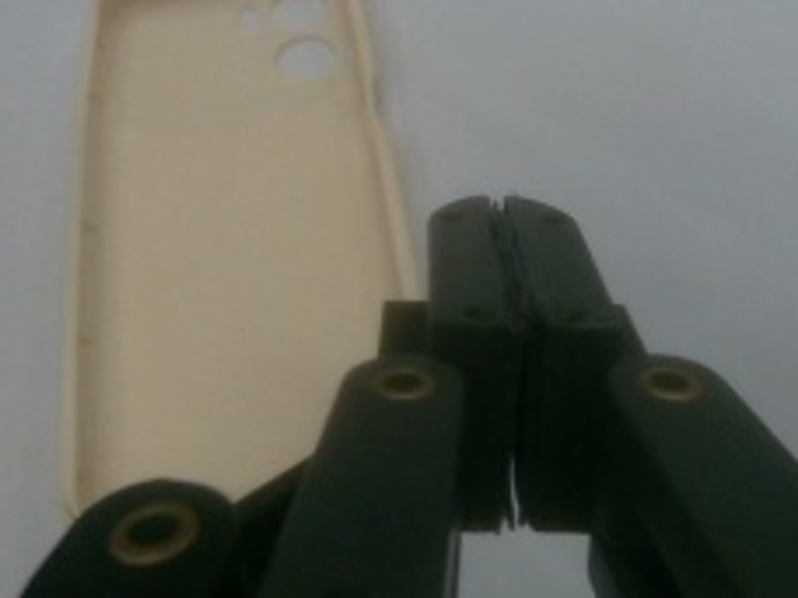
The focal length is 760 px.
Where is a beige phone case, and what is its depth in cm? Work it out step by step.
Position in the image: (218, 222)
Endpoints: (78, 225), (407, 225)
Size in the image = 407 − 78 = 329 px
Physical size ≈ 8.6 cm
Distance from the camera = focal length × physical size ÷ size in the image = 760 × 8.6 ÷ 329 = 19.9 cm
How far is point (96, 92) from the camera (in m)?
0.221
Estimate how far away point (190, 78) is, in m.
0.222
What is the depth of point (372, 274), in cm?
18.5
